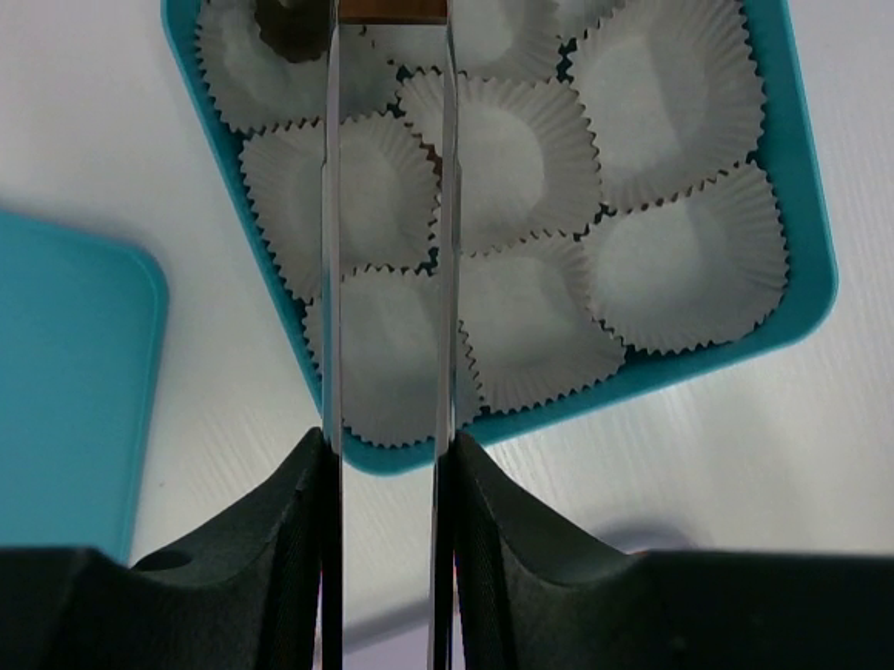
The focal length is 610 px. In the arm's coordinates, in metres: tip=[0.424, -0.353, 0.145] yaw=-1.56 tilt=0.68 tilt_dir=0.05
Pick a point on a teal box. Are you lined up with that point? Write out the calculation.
Teal box: at (786, 153)
Spot straight below the gripper: (398, 363)
Gap right in the picture ~ 0.133 m
Gap up in the picture ~ 0.082 m
Picture right, in the arm's axes = (cos(yaw), sin(yaw)) = (cos(-1.56), sin(-1.56)) = (0.011, -1.000)
Picture up, in the arm's axes = (-sin(yaw), cos(yaw)) = (1.000, 0.011)
Move = gap right * picture right + gap up * picture up = 0.133 * (0.011, -1.000) + 0.082 * (1.000, 0.011) = (0.083, -0.132) m
Target = tip + move = (0.424, -0.353) + (0.083, -0.132) = (0.507, -0.485) m
Distance to move = sqrt(0.083**2 + (-0.132)**2) = 0.156 m
Lined up (within 0.02 m)? 0.156 >= 0.02, so no
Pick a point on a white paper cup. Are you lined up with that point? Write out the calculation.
White paper cup: at (689, 270)
Spot straight below the gripper: (398, 363)
Gap right in the picture ~ 0.120 m
Gap up in the picture ~ 0.041 m
Picture right, in the arm's axes = (cos(yaw), sin(yaw)) = (cos(-1.56), sin(-1.56)) = (0.011, -1.000)
Picture up, in the arm's axes = (-sin(yaw), cos(yaw)) = (1.000, 0.011)
Move = gap right * picture right + gap up * picture up = 0.120 * (0.011, -1.000) + 0.041 * (1.000, 0.011) = (0.042, -0.120) m
Target = tip + move = (0.424, -0.353) + (0.042, -0.120) = (0.466, -0.473) m
Distance to move = sqrt(0.042**2 + (-0.120)**2) = 0.127 m
Lined up (within 0.02 m)? 0.127 >= 0.02, so no
